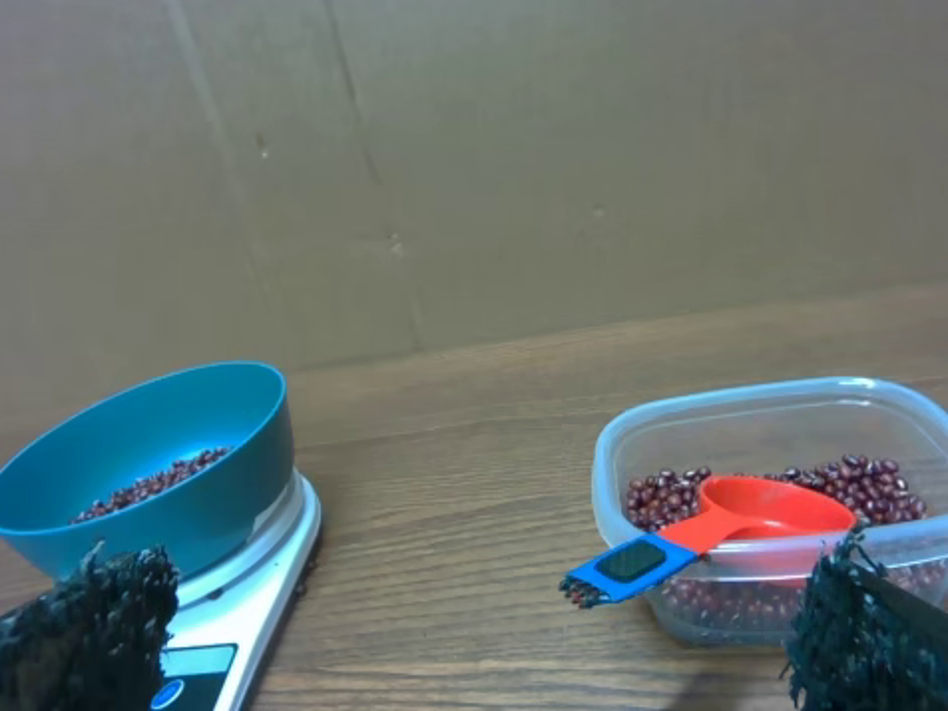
Question: Lateral shift needed to align the end effector with the scoop at pixel [757, 508]? Roughly is fine.
Answer: right 12 centimetres

Question: move needed by the fingertips to reach the white scale at pixel [234, 600], gripper frame
Roughly is fine.
Answer: left 14 centimetres, then down 20 centimetres, then forward 19 centimetres

Question: Tell me the sideways offset of the bowl at pixel [212, 405] relative to the end effector. Roughly is fine.
Answer: left 20 centimetres

Question: How far in front of the tool tip does the scoop at pixel [757, 508] sit along the gripper's axis, ignoring sideways offset? Roughly is fine.
Answer: 16 centimetres

